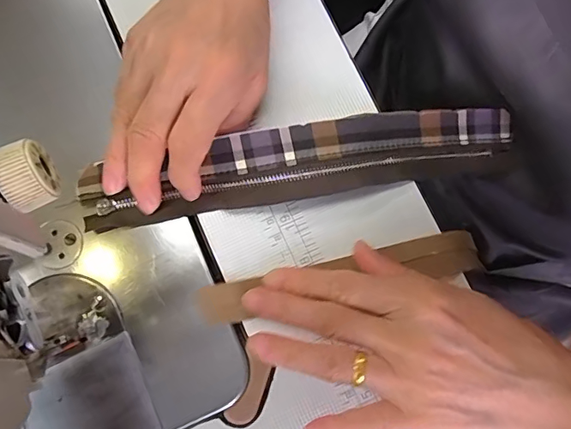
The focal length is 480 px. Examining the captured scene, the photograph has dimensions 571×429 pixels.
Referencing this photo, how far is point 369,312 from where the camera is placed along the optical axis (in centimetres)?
22.9

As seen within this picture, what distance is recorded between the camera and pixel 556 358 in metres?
0.214

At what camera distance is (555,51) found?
211 mm

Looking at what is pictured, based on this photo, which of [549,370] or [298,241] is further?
[298,241]

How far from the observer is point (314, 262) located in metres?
0.262

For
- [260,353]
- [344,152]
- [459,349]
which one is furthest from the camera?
[344,152]

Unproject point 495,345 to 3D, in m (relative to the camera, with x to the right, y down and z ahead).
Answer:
(0.092, 0.057, 0.211)

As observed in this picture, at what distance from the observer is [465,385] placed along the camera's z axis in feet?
0.692

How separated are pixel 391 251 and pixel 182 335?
0.397ft

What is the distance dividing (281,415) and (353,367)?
0.053 m

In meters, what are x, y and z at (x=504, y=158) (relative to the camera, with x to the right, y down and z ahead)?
(0.132, -0.034, 0.288)

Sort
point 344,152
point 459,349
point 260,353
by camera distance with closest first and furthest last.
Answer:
point 459,349, point 260,353, point 344,152

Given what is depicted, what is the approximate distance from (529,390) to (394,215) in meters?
0.105

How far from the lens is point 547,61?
215 mm

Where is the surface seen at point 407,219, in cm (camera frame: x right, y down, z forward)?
(6.7, 0.3, 26.5)

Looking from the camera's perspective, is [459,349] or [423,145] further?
[423,145]

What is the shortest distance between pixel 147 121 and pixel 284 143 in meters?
0.070

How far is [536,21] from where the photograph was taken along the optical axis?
8.30 inches

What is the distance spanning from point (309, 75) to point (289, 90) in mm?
16

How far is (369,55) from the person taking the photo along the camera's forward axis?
440 millimetres

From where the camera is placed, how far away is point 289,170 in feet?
0.835

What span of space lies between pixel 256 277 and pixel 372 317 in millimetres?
66

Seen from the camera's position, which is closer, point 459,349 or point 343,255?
point 459,349
